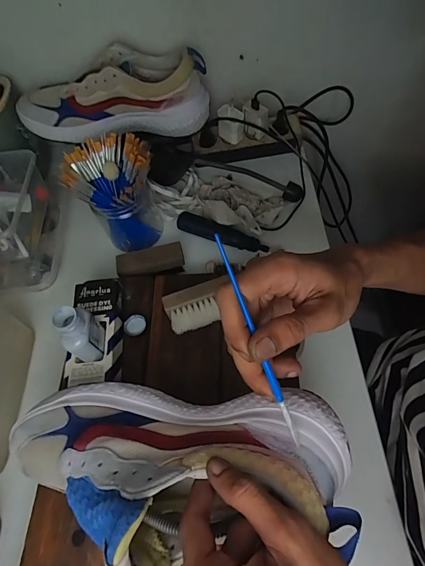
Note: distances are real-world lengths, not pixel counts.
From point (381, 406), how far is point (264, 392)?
29.9 cm

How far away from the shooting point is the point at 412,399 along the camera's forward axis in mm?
369

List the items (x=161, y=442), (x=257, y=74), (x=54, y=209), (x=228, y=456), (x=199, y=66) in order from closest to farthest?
(x=228, y=456) < (x=161, y=442) < (x=199, y=66) < (x=54, y=209) < (x=257, y=74)

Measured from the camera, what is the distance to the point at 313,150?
2.174ft

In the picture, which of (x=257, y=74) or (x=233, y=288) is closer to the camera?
(x=233, y=288)

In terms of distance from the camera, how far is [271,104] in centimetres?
57.5

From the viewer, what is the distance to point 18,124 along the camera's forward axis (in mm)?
583

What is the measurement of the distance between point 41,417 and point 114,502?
13.5 centimetres

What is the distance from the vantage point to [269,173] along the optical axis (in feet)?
2.065

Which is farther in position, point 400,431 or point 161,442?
point 400,431

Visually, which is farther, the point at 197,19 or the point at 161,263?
the point at 197,19

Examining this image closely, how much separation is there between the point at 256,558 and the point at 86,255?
52.2 centimetres

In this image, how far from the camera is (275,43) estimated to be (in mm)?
576

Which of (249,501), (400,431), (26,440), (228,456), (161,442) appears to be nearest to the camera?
(249,501)

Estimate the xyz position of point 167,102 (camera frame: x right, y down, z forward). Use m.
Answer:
(-0.068, -0.276, 0.540)

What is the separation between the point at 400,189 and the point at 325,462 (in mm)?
894

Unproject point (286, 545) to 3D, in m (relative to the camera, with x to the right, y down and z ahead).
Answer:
(0.040, 0.141, 0.189)

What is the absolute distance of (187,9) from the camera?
632 millimetres

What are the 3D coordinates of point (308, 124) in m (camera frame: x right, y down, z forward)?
(0.190, -0.314, 0.682)

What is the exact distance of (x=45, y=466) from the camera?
1.025ft

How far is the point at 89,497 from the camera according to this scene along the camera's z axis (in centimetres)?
25.4

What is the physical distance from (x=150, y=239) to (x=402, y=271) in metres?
0.381

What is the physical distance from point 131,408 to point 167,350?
0.126 m
